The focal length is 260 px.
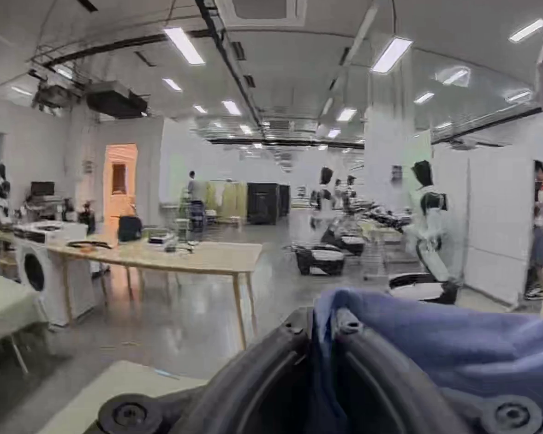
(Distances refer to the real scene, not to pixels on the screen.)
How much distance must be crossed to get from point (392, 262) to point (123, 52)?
8718mm

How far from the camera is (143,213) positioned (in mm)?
6563

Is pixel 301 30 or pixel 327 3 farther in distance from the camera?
pixel 301 30

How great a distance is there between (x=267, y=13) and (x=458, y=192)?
3309mm

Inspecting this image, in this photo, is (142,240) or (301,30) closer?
(142,240)

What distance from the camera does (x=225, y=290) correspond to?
3.223m

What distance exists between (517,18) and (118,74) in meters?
10.203

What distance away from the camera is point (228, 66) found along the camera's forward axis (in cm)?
462.1

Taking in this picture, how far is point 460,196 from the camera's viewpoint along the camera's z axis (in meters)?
2.796

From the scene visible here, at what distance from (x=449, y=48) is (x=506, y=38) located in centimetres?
160.4

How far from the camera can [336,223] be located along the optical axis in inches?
145.97

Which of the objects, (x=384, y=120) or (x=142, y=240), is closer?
(x=142, y=240)

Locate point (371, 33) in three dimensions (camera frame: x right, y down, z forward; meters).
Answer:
(2.207, -4.385, 4.878)

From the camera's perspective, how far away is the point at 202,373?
159.9cm

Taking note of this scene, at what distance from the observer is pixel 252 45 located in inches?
240.30

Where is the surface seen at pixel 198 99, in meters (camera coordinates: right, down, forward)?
(-2.506, -3.737, 7.882)

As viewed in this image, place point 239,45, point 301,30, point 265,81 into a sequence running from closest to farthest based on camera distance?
point 301,30
point 239,45
point 265,81

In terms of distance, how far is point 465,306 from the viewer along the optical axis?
2.204 m

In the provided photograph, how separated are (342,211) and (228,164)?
5.434 m

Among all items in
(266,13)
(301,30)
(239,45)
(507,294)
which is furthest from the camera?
(239,45)

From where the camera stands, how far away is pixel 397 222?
2054mm

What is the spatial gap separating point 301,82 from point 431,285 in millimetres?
7719

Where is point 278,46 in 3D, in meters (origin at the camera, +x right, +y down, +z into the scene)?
(0.030, -4.521, 6.047)
